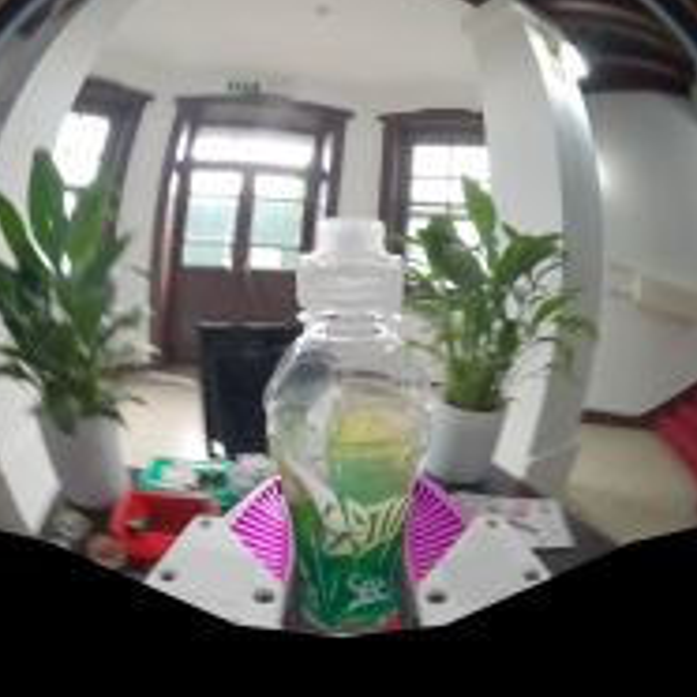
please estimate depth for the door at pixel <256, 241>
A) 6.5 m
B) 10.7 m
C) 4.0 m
C) 4.0 m
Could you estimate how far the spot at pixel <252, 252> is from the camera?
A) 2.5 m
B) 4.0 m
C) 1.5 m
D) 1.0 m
B) 4.0 m
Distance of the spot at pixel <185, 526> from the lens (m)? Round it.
0.4 m
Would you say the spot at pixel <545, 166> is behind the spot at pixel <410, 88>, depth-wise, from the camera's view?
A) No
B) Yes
A) No
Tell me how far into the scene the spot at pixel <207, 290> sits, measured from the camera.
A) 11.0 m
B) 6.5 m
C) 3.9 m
C) 3.9 m
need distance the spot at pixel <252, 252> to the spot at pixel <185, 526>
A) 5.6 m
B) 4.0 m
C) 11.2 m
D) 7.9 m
B) 4.0 m
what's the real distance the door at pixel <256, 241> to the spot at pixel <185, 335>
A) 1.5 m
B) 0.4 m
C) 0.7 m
A) 1.5 m
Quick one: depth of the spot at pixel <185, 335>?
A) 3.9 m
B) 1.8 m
A) 3.9 m
